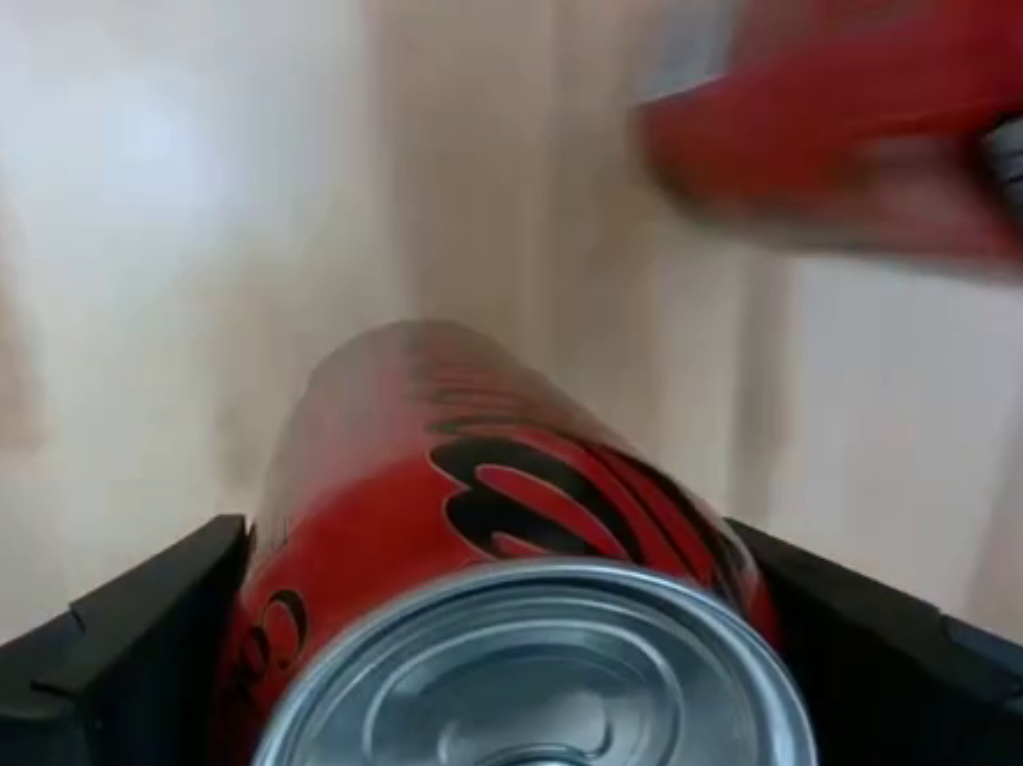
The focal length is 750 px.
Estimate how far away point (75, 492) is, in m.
0.200
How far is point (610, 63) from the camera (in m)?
0.178
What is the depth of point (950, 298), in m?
0.201
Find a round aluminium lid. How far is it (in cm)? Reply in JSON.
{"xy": [555, 695], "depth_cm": 7.9}
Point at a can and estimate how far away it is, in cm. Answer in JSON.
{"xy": [499, 665], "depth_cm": 7.7}
